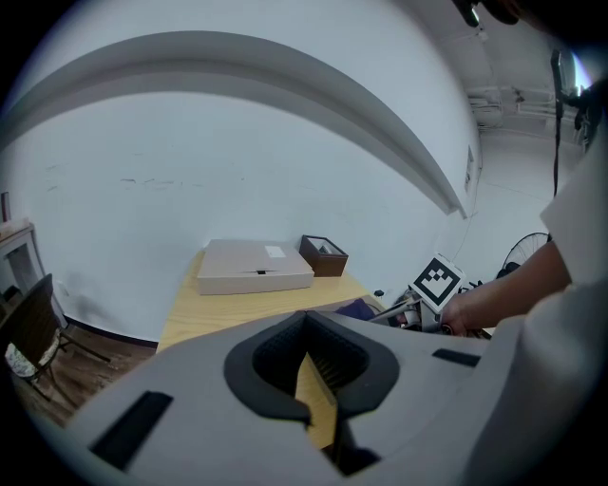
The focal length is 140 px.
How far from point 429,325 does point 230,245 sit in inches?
21.85

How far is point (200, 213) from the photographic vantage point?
451mm

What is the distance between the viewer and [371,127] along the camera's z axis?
566mm

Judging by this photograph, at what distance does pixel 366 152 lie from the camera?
0.611 m

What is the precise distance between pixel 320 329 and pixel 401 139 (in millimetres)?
944

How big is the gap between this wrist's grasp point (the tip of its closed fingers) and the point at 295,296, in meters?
0.305

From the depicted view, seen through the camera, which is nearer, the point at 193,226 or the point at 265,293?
the point at 265,293

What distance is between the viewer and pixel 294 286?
1.366ft

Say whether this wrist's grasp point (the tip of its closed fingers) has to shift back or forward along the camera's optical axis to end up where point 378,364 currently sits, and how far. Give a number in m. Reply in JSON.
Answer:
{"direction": "back", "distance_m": 0.064}

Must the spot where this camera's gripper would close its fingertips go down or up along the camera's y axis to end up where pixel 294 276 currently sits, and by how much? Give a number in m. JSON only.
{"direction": "down", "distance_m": 0.040}

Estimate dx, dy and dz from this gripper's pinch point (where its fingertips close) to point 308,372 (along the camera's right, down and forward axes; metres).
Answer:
(-0.002, 0.174, 0.093)

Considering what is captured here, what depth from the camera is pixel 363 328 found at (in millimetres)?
76

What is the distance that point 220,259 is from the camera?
372 millimetres

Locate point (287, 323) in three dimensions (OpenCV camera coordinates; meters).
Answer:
(-0.011, 0.052, 0.086)

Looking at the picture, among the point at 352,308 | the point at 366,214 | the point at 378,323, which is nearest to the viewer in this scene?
the point at 378,323

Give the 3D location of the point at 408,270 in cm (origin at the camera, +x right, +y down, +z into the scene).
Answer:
(101.6, 25.9, 123.0)

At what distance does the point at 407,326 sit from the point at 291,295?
29.3 cm

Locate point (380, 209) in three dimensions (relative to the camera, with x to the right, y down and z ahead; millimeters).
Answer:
(447, -206, 782)

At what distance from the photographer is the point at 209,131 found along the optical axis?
0.360 m

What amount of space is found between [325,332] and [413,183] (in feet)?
3.838

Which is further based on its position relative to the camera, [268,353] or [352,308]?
[352,308]

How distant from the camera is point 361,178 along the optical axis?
2.160 ft

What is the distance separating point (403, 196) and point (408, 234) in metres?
0.342

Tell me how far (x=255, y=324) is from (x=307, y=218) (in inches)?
22.43

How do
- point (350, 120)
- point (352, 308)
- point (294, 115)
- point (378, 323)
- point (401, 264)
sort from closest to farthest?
point (378, 323) → point (352, 308) → point (294, 115) → point (350, 120) → point (401, 264)

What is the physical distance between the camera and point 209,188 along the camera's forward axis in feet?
1.426
